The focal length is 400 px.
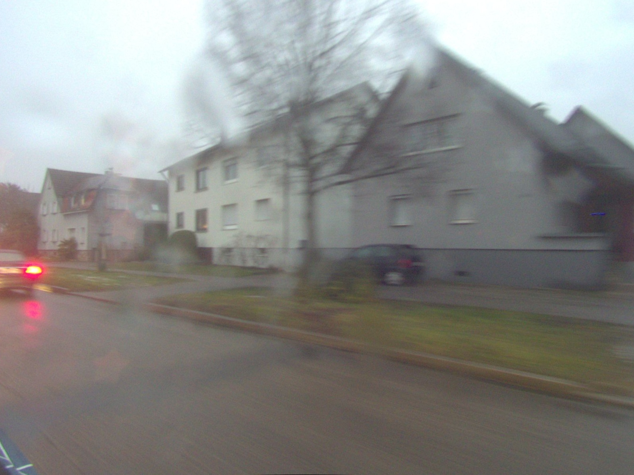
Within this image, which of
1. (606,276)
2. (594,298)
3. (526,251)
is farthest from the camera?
(526,251)

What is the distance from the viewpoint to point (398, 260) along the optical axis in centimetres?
1322

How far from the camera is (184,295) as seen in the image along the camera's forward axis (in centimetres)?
1074

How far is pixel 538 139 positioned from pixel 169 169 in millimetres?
24984

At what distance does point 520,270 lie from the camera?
13132 millimetres

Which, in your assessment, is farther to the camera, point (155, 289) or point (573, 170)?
point (573, 170)

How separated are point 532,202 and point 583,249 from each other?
6.57 feet

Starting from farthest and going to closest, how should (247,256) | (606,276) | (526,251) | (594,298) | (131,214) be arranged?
(131,214), (247,256), (526,251), (606,276), (594,298)

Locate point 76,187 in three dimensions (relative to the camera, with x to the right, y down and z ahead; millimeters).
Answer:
(-25613, -5163, 41381)

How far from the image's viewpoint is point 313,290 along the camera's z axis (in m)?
9.39

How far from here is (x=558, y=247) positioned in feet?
40.7

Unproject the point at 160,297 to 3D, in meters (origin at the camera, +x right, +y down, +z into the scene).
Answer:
(-4.54, 1.68, 11.33)

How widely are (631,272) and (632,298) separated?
194 inches

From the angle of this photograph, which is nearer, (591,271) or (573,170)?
(591,271)

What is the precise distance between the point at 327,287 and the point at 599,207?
42.5ft

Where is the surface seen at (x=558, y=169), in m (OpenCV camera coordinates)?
(8.46, -2.32, 14.14)

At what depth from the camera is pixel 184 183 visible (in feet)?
95.3

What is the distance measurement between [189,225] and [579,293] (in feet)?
78.1

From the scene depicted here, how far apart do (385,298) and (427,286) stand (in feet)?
10.9

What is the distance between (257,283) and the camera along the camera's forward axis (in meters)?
14.5

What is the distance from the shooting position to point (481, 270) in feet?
45.5

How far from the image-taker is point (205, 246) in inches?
1040

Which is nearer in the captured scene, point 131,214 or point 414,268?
point 414,268
